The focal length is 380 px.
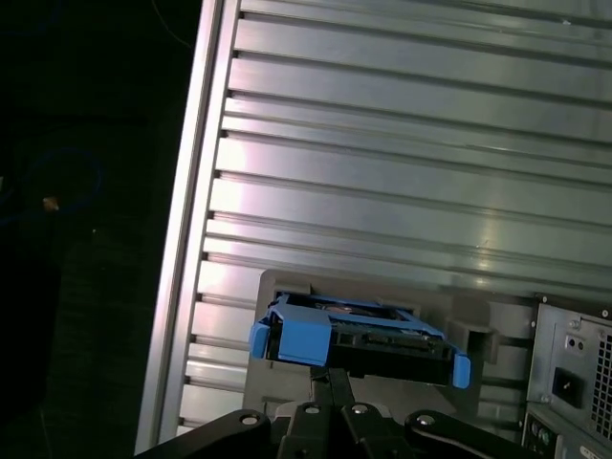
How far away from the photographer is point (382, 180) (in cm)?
36.4

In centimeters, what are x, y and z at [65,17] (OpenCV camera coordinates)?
(-78.0, -70.1, 121.0)

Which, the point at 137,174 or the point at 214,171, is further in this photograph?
the point at 137,174

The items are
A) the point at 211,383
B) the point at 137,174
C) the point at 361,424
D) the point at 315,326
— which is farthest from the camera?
the point at 137,174

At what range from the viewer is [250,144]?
36.6 centimetres

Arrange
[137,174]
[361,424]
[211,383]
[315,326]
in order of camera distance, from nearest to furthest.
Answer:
[361,424] < [315,326] < [211,383] < [137,174]

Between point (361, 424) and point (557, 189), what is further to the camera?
point (557, 189)

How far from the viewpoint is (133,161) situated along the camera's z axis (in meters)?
1.194

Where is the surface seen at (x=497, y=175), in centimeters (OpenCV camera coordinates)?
(18.5, -5.7, 36.3)

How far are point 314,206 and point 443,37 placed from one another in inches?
8.19

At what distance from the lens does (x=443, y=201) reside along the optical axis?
36.3 centimetres

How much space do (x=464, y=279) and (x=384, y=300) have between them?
0.264 ft

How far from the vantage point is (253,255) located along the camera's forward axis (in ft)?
1.190

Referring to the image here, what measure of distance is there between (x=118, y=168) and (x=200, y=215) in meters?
0.987

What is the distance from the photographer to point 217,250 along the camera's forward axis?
36.3 centimetres

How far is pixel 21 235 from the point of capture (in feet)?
3.896

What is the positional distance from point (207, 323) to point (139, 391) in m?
1.004

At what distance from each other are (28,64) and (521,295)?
1.515m

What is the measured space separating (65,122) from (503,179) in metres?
1.311

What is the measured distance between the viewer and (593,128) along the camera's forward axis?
0.364 meters

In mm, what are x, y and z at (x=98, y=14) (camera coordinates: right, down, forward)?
(-674, -710, 1210)

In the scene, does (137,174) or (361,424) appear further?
(137,174)

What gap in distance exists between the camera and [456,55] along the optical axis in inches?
14.42
